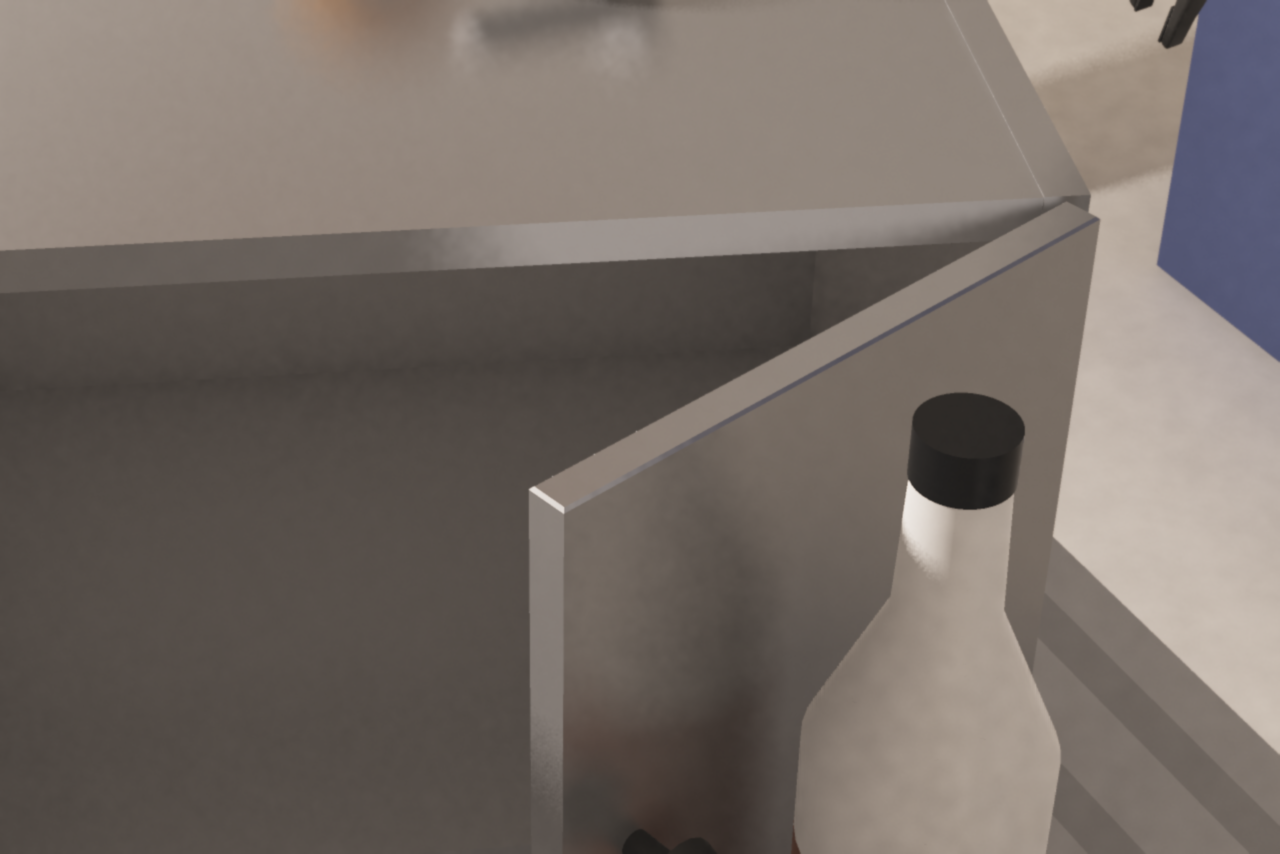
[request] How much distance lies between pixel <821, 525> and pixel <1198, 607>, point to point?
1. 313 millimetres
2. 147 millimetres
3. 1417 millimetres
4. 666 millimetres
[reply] 3
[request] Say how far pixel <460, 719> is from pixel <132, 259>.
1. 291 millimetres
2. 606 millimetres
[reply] 1
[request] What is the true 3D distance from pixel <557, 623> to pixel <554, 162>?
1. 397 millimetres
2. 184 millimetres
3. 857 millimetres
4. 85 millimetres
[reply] 2
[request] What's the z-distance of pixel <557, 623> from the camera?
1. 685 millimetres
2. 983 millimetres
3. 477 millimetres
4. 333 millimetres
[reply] 1
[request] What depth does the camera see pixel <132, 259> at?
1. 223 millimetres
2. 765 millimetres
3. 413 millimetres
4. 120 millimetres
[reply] 2
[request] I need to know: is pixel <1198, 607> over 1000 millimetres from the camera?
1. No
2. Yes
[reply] 2
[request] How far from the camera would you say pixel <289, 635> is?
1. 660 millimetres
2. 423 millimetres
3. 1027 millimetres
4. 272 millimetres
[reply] 3
